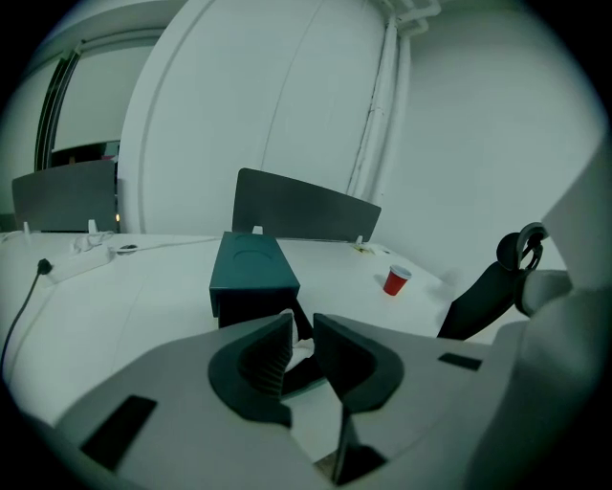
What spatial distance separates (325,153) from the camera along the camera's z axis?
65.2cm

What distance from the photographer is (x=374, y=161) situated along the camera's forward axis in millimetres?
841

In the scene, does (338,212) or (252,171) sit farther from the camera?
(338,212)

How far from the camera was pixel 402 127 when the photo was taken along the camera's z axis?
2.395ft

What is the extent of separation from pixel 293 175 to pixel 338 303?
56.6cm

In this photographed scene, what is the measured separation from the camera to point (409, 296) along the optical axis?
1.439ft

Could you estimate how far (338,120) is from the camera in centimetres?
59.8

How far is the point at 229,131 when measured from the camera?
0.422 metres

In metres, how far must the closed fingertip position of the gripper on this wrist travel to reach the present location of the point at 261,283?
0.148

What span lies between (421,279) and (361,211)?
48.1 cm

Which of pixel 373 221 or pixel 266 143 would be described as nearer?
pixel 266 143

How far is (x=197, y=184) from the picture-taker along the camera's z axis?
44.8 centimetres

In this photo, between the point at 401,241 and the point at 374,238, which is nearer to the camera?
the point at 401,241

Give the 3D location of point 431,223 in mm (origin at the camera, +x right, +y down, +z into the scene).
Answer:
(799, -133, 747)

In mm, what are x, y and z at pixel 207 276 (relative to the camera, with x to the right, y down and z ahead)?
(-235, 75, 299)

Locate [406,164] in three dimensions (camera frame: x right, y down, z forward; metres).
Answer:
(0.714, -0.571, 0.828)

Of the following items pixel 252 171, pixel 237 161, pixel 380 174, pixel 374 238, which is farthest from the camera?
pixel 374 238

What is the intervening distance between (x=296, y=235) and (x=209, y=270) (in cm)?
39.2

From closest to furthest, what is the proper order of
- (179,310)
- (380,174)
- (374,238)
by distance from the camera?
(179,310) < (380,174) < (374,238)

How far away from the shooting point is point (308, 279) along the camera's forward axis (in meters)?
0.396

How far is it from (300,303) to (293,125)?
2.244 feet

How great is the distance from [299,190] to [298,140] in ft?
0.842

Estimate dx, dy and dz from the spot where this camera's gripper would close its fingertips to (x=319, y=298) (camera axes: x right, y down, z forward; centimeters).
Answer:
(2.5, 7.7, 22.7)

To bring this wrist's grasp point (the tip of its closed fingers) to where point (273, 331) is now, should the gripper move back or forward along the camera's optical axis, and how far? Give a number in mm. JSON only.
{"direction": "back", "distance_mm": 28}

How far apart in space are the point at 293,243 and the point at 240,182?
0.317 meters

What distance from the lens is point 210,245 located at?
426 mm

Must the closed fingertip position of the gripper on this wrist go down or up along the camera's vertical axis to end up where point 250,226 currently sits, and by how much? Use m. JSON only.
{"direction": "up", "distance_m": 0.121}
